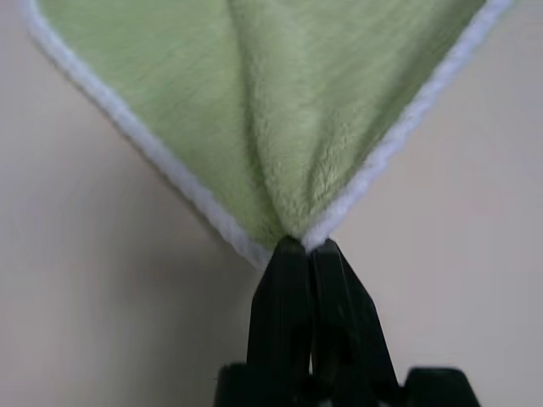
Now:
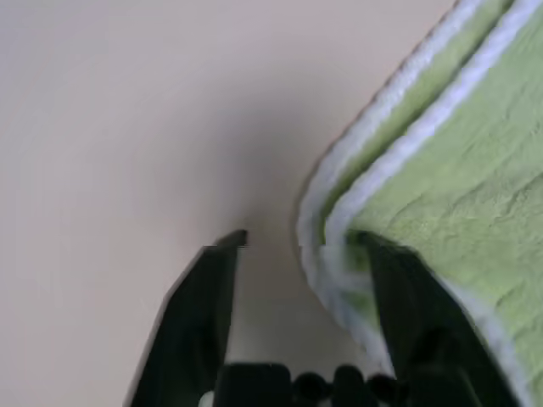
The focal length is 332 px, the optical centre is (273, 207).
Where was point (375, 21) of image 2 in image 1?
out of view
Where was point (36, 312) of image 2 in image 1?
out of view
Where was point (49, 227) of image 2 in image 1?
out of view
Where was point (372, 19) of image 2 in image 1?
out of view
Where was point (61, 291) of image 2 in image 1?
out of view
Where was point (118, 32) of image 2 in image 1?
out of view
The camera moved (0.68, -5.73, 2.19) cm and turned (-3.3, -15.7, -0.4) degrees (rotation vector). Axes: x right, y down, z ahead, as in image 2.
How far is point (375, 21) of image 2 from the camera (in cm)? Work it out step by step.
Match in image 1: out of view, so can't triangulate
Depth by eye ≈ 15.9 cm
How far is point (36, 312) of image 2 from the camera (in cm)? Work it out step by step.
Match in image 1: out of view, so can't triangulate
Depth by eye ≈ 18.1 cm
